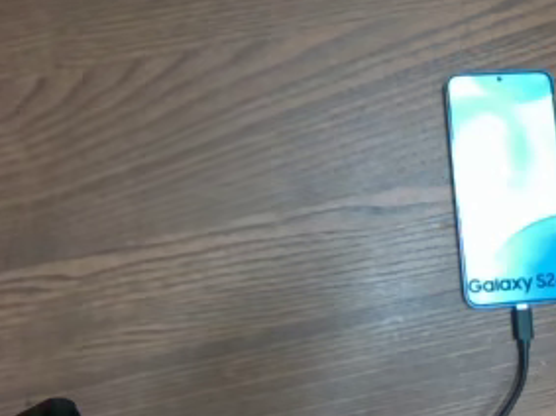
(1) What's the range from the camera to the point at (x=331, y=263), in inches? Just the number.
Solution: 16.3
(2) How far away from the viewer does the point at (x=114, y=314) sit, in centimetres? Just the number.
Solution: 42.2
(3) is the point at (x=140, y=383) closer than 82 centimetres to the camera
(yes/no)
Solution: yes
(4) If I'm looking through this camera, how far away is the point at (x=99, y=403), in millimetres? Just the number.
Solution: 414
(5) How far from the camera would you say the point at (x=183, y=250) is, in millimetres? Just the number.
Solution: 424
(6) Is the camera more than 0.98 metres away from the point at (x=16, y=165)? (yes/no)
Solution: no
